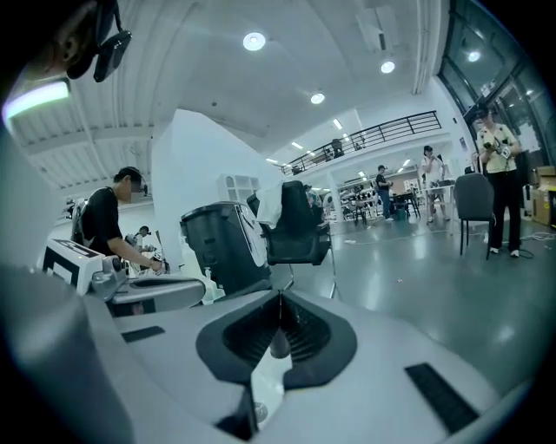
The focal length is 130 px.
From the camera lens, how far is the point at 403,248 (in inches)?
55.58

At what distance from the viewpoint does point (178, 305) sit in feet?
0.35

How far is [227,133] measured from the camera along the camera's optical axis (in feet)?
8.78

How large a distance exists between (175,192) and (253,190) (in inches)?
69.68

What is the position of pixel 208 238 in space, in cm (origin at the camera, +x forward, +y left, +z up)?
(109.0, 66.7, -13.5)

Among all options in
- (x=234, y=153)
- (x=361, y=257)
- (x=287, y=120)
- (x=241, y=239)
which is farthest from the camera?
(x=287, y=120)

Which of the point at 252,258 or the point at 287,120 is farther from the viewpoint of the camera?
the point at 287,120

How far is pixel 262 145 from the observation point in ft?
20.38

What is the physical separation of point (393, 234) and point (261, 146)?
677.9 centimetres

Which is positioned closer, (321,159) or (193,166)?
(193,166)

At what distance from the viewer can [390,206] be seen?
3270 mm

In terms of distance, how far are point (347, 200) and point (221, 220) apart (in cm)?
502.3

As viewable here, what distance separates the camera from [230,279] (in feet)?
3.62

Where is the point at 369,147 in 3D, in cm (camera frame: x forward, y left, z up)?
(388.4, -321.4, 282.1)

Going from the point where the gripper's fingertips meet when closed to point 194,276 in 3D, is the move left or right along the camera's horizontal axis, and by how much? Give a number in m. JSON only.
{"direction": "left", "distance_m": 0.473}

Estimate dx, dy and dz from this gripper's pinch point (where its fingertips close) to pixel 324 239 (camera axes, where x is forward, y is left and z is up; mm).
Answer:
(898, -340, -72)

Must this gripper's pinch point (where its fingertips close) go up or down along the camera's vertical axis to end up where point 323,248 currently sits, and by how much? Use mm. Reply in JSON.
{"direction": "down", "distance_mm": 134}

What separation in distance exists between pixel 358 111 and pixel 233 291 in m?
6.95

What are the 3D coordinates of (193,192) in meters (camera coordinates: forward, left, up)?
(1.930, 1.510, 0.529)

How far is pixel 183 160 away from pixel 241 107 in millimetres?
3962

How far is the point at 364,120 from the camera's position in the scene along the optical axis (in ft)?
13.21

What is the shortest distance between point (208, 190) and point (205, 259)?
5.084 ft

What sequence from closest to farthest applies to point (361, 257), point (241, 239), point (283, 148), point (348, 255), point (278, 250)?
point (278, 250) < point (241, 239) < point (361, 257) < point (348, 255) < point (283, 148)

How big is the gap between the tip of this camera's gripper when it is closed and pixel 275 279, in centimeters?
157.9

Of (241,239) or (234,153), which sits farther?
(234,153)

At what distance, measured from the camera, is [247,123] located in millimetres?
4880

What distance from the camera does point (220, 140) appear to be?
8.161ft
